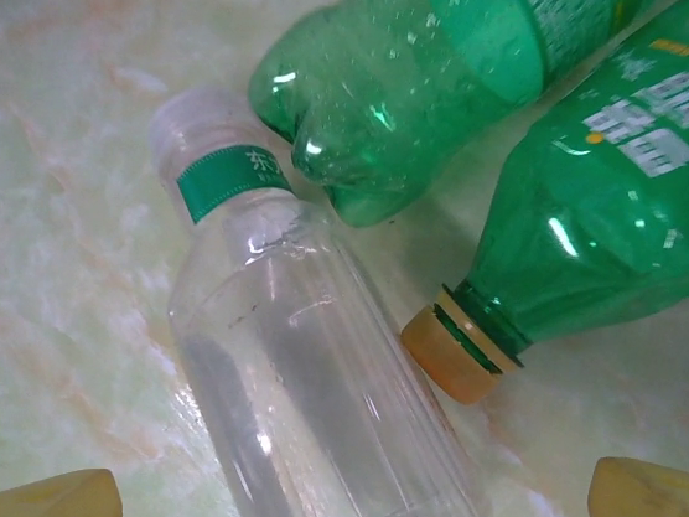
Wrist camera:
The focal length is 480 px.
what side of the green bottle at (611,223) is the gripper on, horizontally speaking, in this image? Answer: left
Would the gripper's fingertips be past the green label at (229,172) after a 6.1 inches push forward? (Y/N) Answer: Y
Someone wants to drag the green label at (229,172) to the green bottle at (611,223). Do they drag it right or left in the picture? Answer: right
